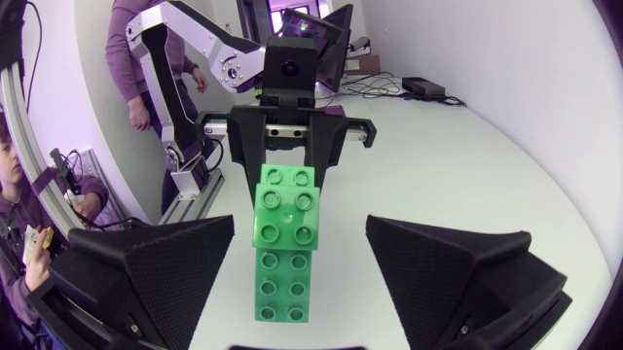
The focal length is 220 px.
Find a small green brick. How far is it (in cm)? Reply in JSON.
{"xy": [286, 220], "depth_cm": 11.2}
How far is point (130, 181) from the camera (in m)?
1.080
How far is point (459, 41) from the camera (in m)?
0.649
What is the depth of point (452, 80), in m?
0.806
